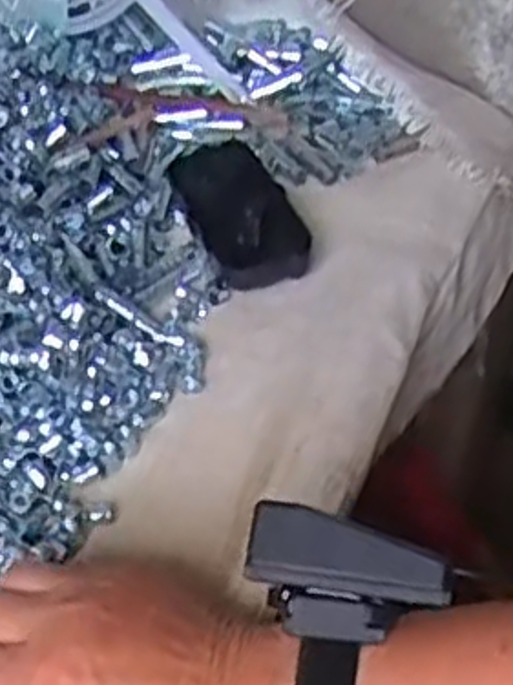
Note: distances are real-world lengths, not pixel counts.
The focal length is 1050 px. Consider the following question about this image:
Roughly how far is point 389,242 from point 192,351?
0.125 metres

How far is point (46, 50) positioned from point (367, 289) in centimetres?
26.9

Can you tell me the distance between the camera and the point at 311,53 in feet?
2.253

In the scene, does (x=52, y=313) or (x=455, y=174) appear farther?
(x=455, y=174)

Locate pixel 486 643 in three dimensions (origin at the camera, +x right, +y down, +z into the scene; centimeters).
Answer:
(7.9, 10.3, 35.2)

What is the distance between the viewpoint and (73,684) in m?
0.348

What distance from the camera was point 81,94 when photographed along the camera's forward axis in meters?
0.657

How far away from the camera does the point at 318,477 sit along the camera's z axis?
1.541 ft

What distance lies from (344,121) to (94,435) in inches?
10.49

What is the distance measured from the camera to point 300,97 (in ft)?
2.168

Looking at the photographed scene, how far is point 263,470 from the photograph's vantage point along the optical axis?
47.5 cm

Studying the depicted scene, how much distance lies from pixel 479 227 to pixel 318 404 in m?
0.182

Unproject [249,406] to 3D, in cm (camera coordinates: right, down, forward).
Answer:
(-0.4, 3.1, 50.2)

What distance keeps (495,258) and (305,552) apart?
0.334m

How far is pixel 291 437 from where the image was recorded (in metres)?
0.482

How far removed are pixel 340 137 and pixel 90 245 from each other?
0.555 ft

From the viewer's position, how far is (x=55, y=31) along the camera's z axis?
0.686m

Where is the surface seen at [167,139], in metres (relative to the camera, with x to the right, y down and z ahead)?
(-0.054, -0.120, 0.652)

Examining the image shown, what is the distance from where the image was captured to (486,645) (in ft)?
1.153
